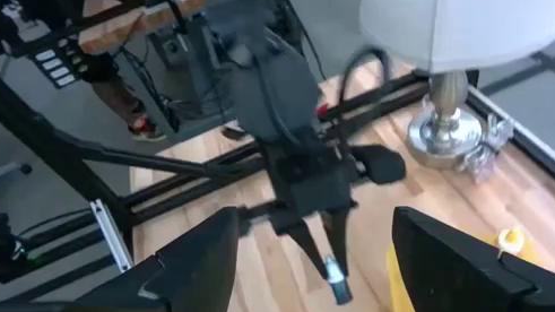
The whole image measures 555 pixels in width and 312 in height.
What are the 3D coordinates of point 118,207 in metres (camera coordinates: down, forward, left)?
(0.100, 0.713, 0.307)

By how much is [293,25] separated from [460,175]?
1.496 feet

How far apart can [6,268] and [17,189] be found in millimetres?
1962

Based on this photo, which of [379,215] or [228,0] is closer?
[228,0]

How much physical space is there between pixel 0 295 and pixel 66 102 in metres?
1.401

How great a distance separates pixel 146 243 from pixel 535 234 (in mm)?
669

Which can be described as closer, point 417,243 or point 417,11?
point 417,243

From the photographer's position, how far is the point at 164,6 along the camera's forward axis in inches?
57.41

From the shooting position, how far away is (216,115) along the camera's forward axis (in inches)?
75.30

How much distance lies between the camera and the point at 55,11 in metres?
1.534

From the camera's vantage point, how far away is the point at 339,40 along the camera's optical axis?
97.34 inches

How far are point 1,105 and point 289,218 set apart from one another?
0.442 metres

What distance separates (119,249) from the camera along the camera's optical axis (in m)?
0.678

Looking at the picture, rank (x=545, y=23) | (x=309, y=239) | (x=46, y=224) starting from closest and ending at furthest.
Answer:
(x=309, y=239), (x=545, y=23), (x=46, y=224)

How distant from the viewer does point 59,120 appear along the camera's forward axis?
8.350ft

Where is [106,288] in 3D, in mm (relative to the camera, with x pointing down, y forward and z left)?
(22, 61, 28)

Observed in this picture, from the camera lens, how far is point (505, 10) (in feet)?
1.208

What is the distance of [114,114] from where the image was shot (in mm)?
2403

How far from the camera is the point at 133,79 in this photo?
162.8cm

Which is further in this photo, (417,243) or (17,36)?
(17,36)

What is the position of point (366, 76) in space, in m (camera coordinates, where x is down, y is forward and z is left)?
(-0.187, 0.859, -0.210)

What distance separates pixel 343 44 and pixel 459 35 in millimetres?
2133

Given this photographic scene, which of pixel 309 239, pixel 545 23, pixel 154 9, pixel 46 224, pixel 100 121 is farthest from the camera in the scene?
pixel 100 121
